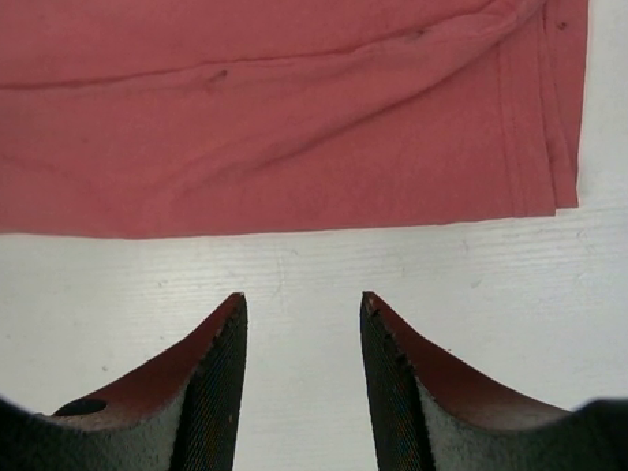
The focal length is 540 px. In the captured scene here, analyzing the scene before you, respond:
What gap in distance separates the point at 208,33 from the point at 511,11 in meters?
0.16

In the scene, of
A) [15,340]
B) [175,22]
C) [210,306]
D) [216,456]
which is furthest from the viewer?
[15,340]

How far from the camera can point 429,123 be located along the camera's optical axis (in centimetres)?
28.6

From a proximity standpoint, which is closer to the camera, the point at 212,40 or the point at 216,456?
the point at 216,456

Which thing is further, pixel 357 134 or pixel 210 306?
pixel 210 306

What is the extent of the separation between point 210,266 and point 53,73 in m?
0.15

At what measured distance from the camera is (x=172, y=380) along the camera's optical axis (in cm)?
8.7

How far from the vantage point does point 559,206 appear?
0.28 m

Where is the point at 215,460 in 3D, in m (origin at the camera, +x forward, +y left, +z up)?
(0.096, 0.018, -0.040)

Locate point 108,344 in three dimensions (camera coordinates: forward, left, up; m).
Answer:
(0.355, 0.136, -0.072)

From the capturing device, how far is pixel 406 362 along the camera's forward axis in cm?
9.5

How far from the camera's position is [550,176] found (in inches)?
10.95

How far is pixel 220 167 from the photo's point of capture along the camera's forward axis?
1.019 ft

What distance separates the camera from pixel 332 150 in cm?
29.8

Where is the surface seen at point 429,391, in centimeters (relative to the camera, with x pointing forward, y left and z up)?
(8.2, -1.8, -2.4)

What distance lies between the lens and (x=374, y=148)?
0.29 metres

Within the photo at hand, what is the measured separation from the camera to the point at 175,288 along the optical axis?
13.26 inches

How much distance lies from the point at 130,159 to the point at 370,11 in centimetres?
16.2

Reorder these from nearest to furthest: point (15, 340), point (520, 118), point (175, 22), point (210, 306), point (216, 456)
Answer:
point (216, 456) < point (520, 118) < point (175, 22) < point (210, 306) < point (15, 340)

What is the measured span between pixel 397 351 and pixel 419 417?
0.089ft

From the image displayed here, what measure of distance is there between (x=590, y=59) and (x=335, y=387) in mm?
230

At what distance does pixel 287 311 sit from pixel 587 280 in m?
0.17

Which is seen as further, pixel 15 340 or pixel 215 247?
pixel 15 340
